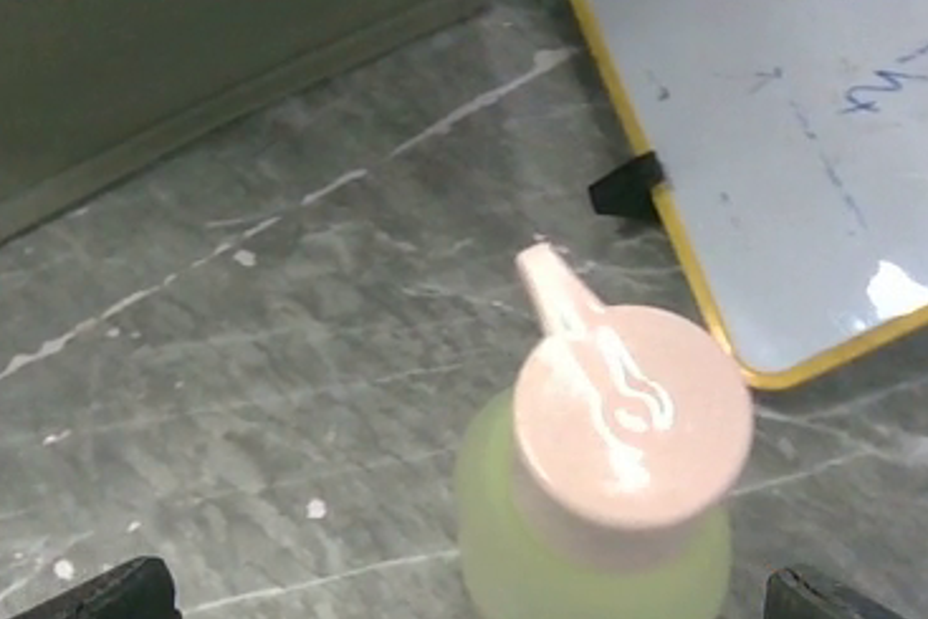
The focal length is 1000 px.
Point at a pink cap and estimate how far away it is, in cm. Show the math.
Position in the image: (630, 405)
Endpoints: (514, 402), (751, 411)
Apparent size = sqrt((751 - 514)^2 + (411 - 402)^2) = 237 px
True size: about 4.7 cm
Distance from the camera = focal length * true size / apparent size = 1000 * 4.7 / 237 = 19.8 cm
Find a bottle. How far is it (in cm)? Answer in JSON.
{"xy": [598, 468], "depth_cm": 19.3}
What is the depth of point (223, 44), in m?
0.40
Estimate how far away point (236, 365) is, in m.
0.39
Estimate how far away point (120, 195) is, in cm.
41.6
